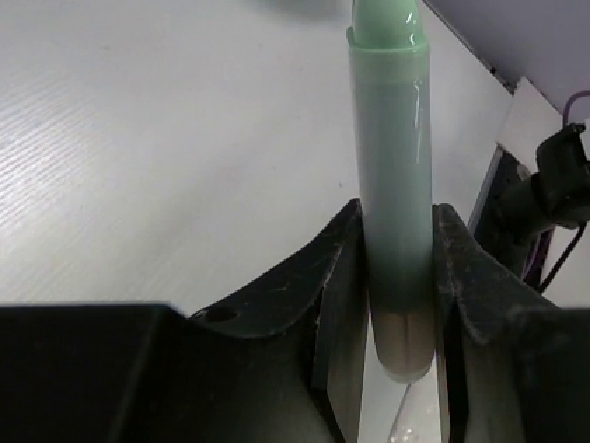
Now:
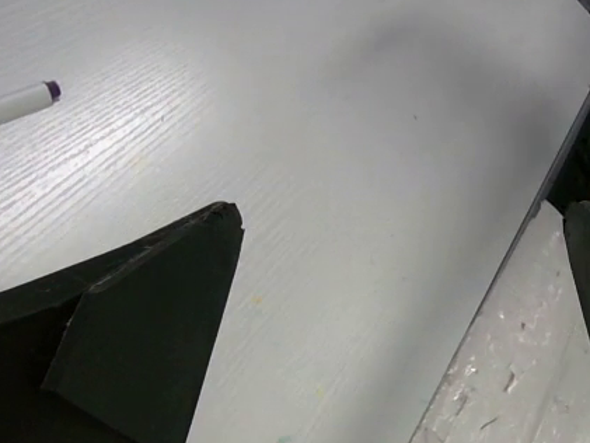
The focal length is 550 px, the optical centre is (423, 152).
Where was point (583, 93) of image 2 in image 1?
[491, 149]
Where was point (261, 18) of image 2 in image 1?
[180, 93]
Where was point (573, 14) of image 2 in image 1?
[476, 74]
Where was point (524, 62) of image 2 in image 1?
[436, 123]
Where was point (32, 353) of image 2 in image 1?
on the gripper
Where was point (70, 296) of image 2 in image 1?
on the gripper
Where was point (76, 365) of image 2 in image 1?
on the gripper
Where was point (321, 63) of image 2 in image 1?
[244, 136]
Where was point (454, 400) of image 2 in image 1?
out of view
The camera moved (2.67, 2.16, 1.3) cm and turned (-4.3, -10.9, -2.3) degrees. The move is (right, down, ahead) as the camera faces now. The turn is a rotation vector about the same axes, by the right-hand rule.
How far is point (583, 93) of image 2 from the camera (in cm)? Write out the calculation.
Same point in image 1: (491, 149)
Lens distortion: small
Corrected for the turn = (491, 149) rotated by (4.3, 10.9, 2.3) degrees = (602, 112)
Disparity in x = 602 - 583 = 19 px
Pixels from centre = 602 - 423 = 179 px
Depth = (focal length × move right - pixels from centre × move ahead) / disparity = (550 × 2.67 - 179 × 1.3) / 19 = (1468.5 - 232.7) / 19 = 1235.8 / 19 = 65.0 cm
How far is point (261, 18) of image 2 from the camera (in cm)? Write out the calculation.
Same point in image 1: (180, 93)
Lens distortion: small
Corrected for the turn = (180, 93) rotated by (4.3, 10.9, 2.3) degrees = (298, 48)
Disparity in x = 298 - 261 = 37 px
Pixels from centre = 298 - 423 = -125 px
Depth = (focal length × move right - pixels from centre × move ahead) / disparity = (550 × 2.67 - (-125) × 1.3) / 37 = (1468.5 - (-162.5)) / 37 = 1631 / 37 = 44.1 cm
